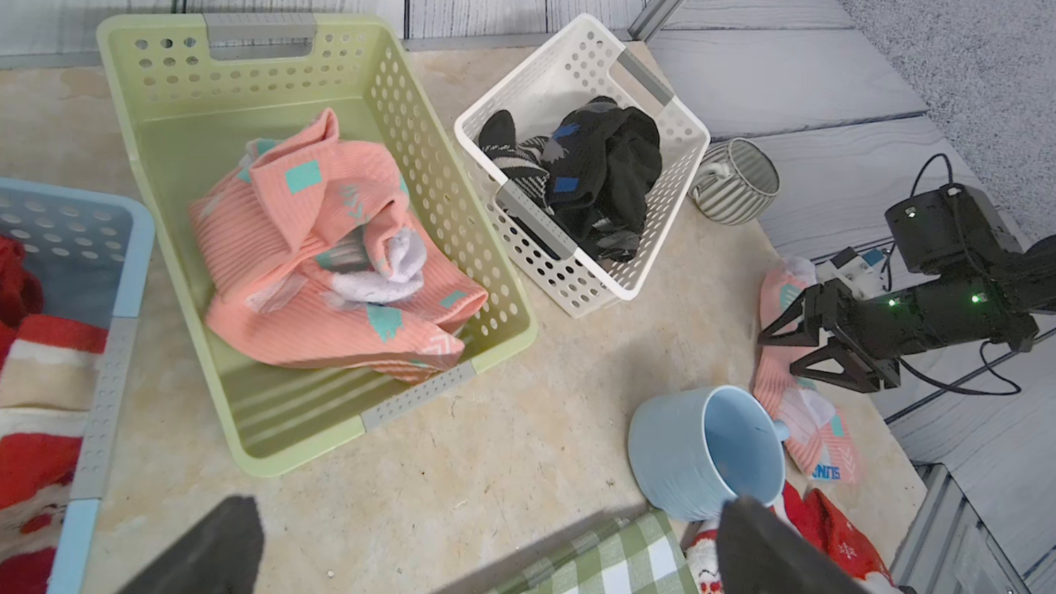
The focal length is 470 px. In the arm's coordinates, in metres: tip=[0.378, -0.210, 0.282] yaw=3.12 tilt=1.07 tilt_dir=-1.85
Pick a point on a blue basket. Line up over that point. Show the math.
Blue basket: at (85, 233)
Where the gripper would land: (301, 538)
Gap right in the picture ≈ -0.155 m
Gap up in the picture ≈ 0.143 m
Picture right, in the arm's axes = (cos(yaw), sin(yaw)) = (cos(3.12), sin(3.12)) = (-1.000, 0.022)
Picture up, in the arm's axes = (-sin(yaw), cos(yaw)) = (-0.022, -1.000)
Move = gap right * picture right + gap up * picture up = -0.155 * (-1.000, 0.022) + 0.143 * (-0.022, -1.000) = (0.152, -0.146) m
New position = tip + move = (0.378, -0.210) + (0.152, -0.146) = (0.530, -0.356) m
Distance to move = sqrt(0.152^2 + (-0.146)^2) = 0.211 m
Lined up before moving (within 0.02 m)? 0.211 >= 0.02, so no
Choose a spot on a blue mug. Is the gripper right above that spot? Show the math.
Blue mug: at (681, 456)
Where the gripper would land: (301, 538)
Gap right in the picture ≈ 0.274 m
Gap up in the picture ≈ 0.054 m
Picture right, in the arm's axes = (cos(yaw), sin(yaw)) = (cos(3.12), sin(3.12)) = (-1.000, 0.022)
Picture up, in the arm's axes = (-sin(yaw), cos(yaw)) = (-0.022, -1.000)
Move = gap right * picture right + gap up * picture up = 0.274 * (-1.000, 0.022) + 0.054 * (-0.022, -1.000) = (-0.275, -0.048) m
New position = tip + move = (0.378, -0.210) + (-0.275, -0.048) = (0.103, -0.258) m
Distance to move = sqrt((-0.275)^2 + (-0.048)^2) = 0.279 m
Lined up (within 0.02 m)? 0.279 >= 0.02, so no
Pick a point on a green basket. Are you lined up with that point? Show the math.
Green basket: at (202, 98)
Where the gripper would land: (301, 538)
Gap right in the picture ≈ -0.131 m
Gap up in the picture ≈ 0.282 m
Picture right, in the arm's axes = (cos(yaw), sin(yaw)) = (cos(3.12), sin(3.12)) = (-1.000, 0.022)
Picture up, in the arm's axes = (-sin(yaw), cos(yaw)) = (-0.022, -1.000)
Move = gap right * picture right + gap up * picture up = -0.131 * (-1.000, 0.022) + 0.282 * (-0.022, -1.000) = (0.125, -0.285) m
New position = tip + move = (0.378, -0.210) + (0.125, -0.285) = (0.503, -0.495) m
Distance to move = sqrt(0.125^2 + (-0.285)^2) = 0.311 m
Lined up (within 0.02 m)? 0.311 >= 0.02, so no
